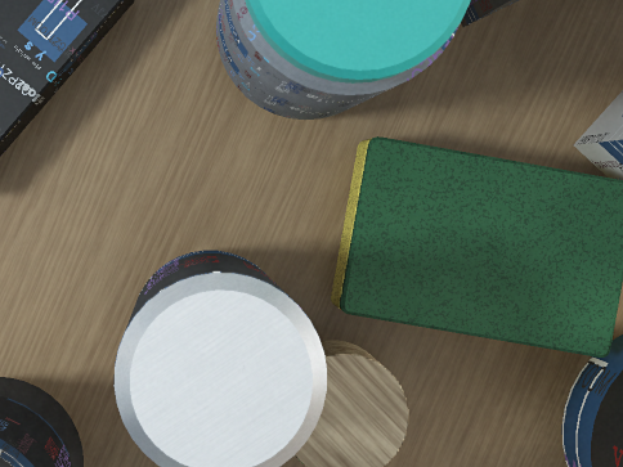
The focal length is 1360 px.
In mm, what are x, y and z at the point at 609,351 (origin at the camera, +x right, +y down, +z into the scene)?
(97, 39, 446)

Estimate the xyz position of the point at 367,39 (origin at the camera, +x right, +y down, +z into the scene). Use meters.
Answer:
(0.013, -0.046, 0.321)

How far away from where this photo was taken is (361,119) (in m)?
0.468

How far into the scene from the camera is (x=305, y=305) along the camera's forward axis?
0.469 meters

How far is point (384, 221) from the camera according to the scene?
0.437m

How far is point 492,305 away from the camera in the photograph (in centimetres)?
44.1

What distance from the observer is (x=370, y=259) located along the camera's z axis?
1.434 ft

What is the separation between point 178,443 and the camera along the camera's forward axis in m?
0.332

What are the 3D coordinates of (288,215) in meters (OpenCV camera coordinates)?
(-0.008, -0.006, 0.467)

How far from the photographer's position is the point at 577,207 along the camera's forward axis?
443 millimetres

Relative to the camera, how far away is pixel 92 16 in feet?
1.409

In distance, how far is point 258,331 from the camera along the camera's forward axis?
1.092 feet
